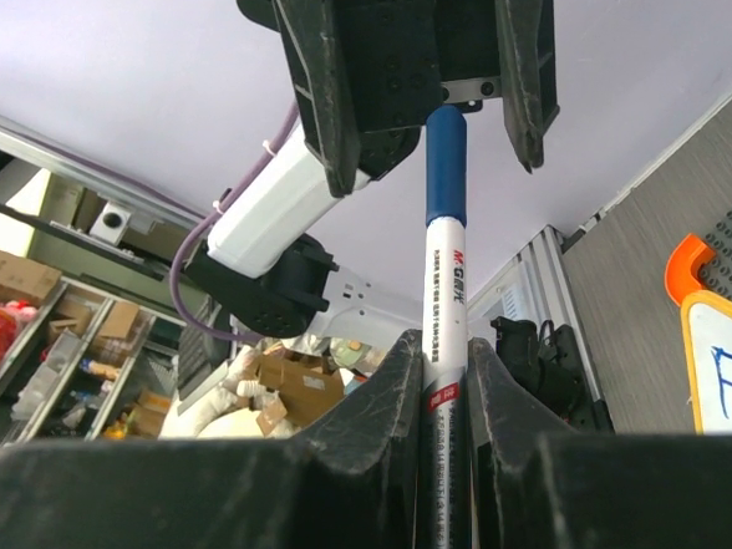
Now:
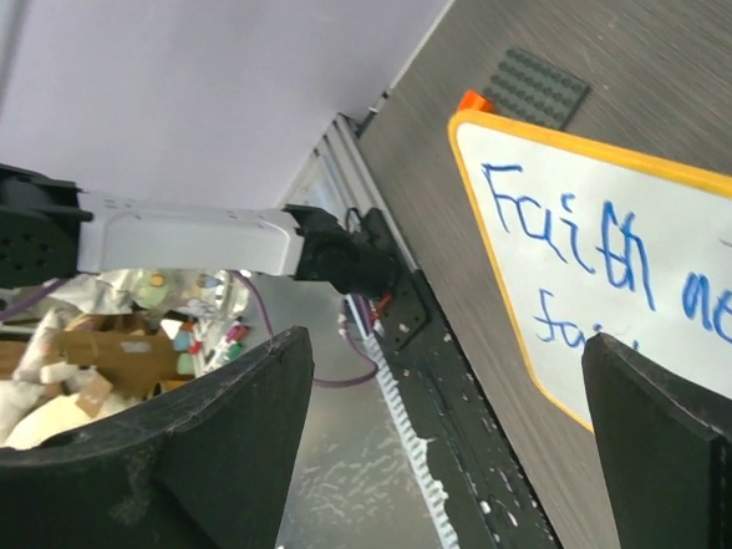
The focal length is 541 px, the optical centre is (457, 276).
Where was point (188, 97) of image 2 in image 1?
[422, 195]
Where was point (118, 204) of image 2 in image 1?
[354, 293]
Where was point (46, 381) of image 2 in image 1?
[240, 393]
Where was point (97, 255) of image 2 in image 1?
[320, 331]
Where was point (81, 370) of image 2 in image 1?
[267, 392]
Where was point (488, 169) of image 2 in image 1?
[719, 353]
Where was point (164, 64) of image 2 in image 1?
[411, 166]
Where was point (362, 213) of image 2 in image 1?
[555, 327]
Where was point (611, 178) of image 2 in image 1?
out of view
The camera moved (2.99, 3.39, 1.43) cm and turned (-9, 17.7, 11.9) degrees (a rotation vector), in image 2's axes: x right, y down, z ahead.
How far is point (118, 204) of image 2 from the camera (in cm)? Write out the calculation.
In image 1: (354, 293)
Lens distortion: small
Corrected for the turn = (354, 293) rotated by (9, -17.7, -11.9) degrees = (161, 247)
Parallax in x = 161 - 118 = 43 px
Pixels from centre = 161 - 457 = -296 px
Depth = (focal length * move right - pixels from centre * move ahead) / parallax = (541 * 2.99 - (-296) * 1.43) / 43 = (1617.59 - (-423.28)) / 43 = 2040.87 / 43 = 47.5 cm
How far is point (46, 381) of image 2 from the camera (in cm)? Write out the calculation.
In image 1: (240, 393)
Lens distortion: small
Corrected for the turn = (240, 393) rotated by (9, -17.7, -11.9) degrees = (50, 387)
Parallax in y = 387 - 381 = 6 px, too small to triangulate
Estimated depth ~ 280.5 cm
